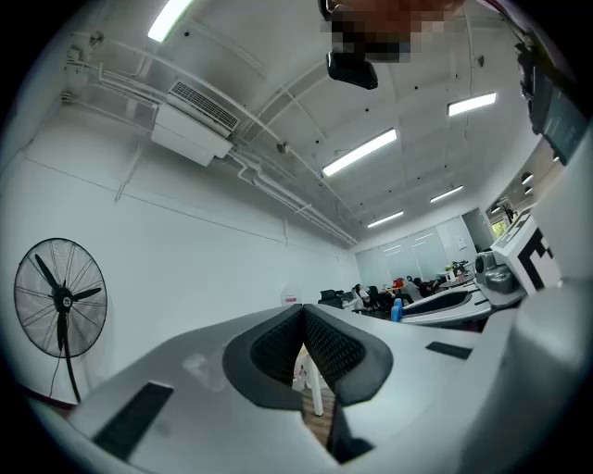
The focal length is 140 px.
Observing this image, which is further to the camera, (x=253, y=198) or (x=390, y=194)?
(x=390, y=194)

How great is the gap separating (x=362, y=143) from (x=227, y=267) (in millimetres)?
2294

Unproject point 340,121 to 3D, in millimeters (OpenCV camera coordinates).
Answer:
(666, -1856, 1831)

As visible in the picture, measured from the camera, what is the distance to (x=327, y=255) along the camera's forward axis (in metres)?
3.725

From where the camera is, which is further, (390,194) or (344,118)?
(390,194)

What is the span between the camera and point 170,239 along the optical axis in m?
1.106

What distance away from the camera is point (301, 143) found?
2.142m

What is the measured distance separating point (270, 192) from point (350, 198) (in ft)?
9.276

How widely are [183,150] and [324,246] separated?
3.535 meters

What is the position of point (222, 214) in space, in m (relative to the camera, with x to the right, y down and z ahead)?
(-1.008, -0.297, 1.707)

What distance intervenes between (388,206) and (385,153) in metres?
2.367

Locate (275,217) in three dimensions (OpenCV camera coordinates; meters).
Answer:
(-0.439, -0.369, 2.583)

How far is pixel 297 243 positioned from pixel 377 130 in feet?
8.697

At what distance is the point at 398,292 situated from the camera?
3.355 meters

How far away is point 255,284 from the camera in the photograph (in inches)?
68.41

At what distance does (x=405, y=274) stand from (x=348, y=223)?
8.615ft

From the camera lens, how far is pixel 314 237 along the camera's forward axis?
351.6 centimetres

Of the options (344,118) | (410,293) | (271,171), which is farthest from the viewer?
(410,293)

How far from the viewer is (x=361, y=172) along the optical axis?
308.6cm

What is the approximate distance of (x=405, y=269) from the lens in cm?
384.9

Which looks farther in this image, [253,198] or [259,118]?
[253,198]

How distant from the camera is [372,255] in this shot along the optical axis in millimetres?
4701

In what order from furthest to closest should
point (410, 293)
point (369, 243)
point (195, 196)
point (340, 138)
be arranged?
point (369, 243) → point (410, 293) → point (340, 138) → point (195, 196)
